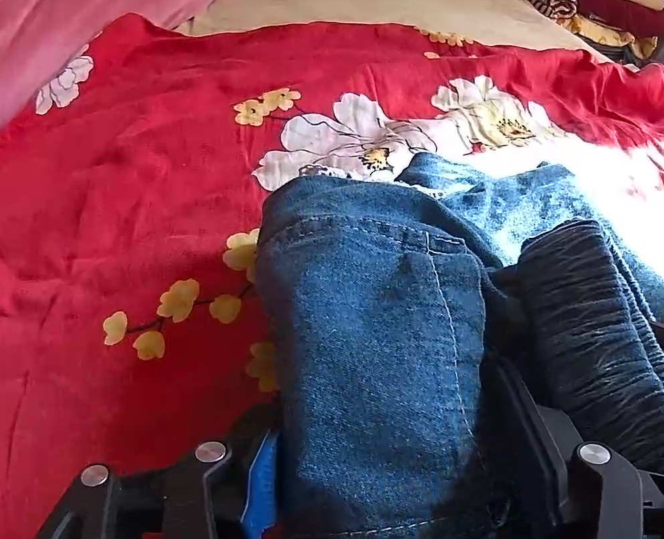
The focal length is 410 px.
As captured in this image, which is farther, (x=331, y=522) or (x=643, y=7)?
(x=643, y=7)

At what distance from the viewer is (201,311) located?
0.566ft

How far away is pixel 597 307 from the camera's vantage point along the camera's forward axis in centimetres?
10.2

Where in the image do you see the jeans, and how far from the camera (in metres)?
(388, 350), 0.102 metres

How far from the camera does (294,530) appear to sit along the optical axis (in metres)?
0.079

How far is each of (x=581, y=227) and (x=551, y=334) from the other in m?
0.038

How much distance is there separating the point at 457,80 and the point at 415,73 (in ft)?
0.129

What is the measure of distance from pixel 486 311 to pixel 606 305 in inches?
1.47

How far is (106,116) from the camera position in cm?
27.8

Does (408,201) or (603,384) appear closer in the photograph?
(603,384)

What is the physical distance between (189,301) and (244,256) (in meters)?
0.034

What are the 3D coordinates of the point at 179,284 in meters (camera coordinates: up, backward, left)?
(-0.006, -0.181, 0.071)

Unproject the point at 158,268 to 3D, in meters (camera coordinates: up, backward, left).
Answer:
(0.001, -0.186, 0.085)

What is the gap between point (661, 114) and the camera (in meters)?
0.382

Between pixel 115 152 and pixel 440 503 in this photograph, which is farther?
pixel 115 152

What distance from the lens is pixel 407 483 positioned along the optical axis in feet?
0.272

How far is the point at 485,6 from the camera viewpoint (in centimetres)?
81.7

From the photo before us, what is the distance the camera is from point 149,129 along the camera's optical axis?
23.8 centimetres
